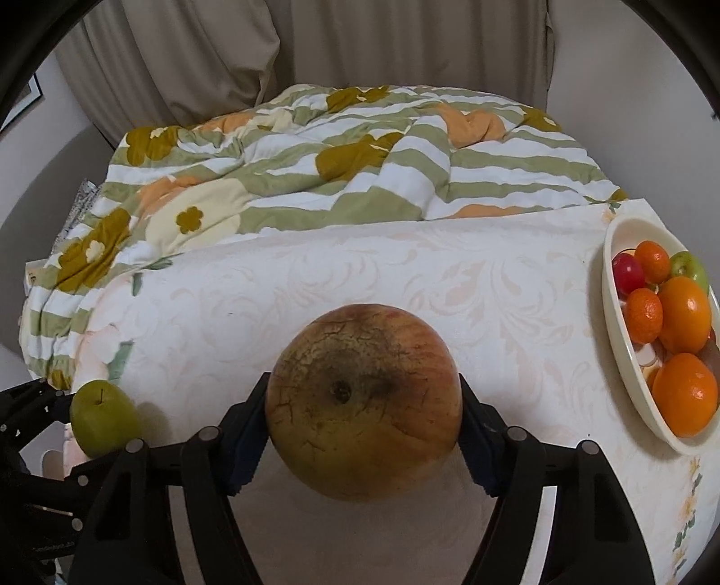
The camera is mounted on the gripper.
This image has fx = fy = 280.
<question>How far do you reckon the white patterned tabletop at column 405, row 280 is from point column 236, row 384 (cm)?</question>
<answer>Just about 12.1 cm.</answer>
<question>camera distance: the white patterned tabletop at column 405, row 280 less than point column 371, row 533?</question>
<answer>No</answer>
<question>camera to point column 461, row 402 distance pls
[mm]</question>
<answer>Point column 461, row 402 sits about 82 mm away.</answer>
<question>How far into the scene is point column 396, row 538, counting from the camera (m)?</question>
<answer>0.099 m, roughly.</answer>
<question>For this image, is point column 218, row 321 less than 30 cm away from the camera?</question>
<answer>Yes</answer>
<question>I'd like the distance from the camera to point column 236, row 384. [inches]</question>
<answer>Looks like 5.9 in.</answer>
